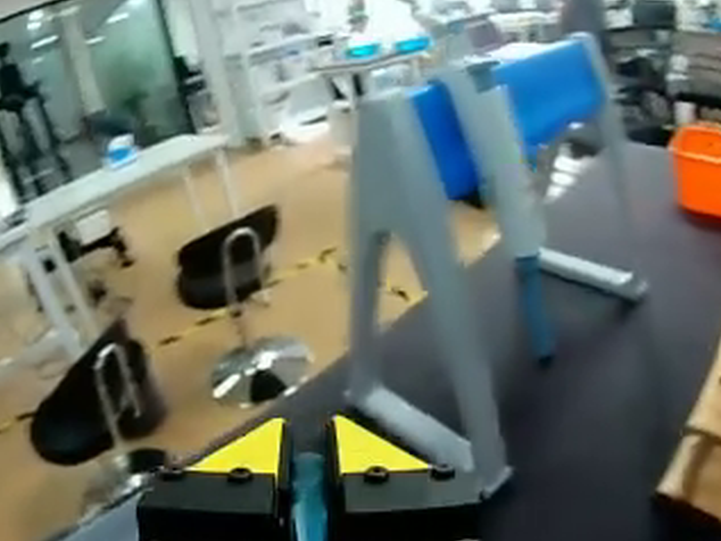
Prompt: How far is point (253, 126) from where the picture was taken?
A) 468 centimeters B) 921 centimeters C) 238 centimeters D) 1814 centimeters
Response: A

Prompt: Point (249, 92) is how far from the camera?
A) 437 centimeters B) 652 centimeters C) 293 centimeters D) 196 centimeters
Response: A

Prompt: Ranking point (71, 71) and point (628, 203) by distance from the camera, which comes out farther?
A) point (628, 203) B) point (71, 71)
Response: B

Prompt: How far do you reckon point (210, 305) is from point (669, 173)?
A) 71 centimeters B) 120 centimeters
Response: B

